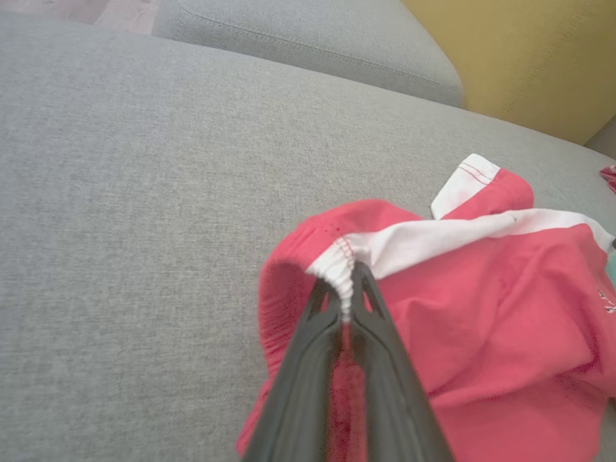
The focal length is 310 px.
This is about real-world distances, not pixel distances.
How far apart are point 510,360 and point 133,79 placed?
0.983 ft

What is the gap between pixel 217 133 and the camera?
0.223 meters

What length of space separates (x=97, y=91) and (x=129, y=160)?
0.251 ft

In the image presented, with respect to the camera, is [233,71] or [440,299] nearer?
[440,299]

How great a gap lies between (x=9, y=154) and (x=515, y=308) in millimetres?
271

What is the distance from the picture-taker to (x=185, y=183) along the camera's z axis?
188 millimetres

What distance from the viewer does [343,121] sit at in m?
0.277

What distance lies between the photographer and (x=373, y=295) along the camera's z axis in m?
0.084

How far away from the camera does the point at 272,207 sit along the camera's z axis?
7.57 inches

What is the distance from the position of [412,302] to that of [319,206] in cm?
10.2

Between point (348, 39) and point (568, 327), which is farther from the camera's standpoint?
point (348, 39)

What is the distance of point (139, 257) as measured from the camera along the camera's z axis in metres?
0.155

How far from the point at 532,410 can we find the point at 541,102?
2.113 ft

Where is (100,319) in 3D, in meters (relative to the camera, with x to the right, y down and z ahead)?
(-0.085, 0.037, 0.135)

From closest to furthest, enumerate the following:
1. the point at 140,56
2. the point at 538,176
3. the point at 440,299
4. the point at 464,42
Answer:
the point at 440,299 < the point at 140,56 < the point at 538,176 < the point at 464,42

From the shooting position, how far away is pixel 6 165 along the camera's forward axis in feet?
0.561

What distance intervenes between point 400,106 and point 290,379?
343mm

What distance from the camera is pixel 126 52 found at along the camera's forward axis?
27.5 cm

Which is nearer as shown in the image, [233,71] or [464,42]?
[233,71]

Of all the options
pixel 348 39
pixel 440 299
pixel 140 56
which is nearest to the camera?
pixel 440 299

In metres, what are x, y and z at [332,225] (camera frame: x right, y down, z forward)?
(0.008, -0.002, 0.102)

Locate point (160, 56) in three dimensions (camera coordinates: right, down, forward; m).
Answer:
(-0.124, -0.149, 0.283)

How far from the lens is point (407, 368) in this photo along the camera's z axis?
6.3cm
